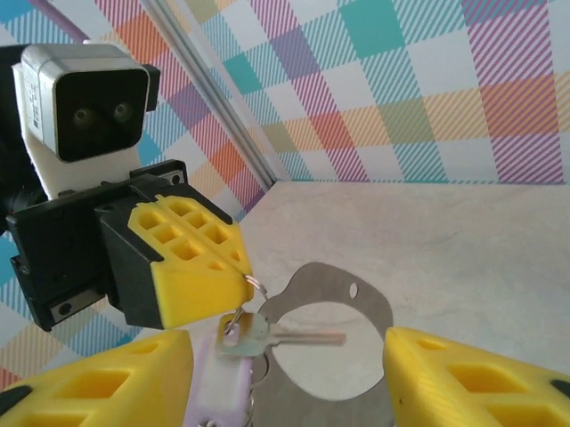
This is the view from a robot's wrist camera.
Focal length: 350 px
In the photo, do the fingertips sit to the right or to the left of the small pale-headed key located at (248,334)?
A. left
B. right
B.
Does the lilac tag located at (217,383) lie more than 2 cm away from the gripper's fingertips in a direct line?
A. No
B. Yes
B.
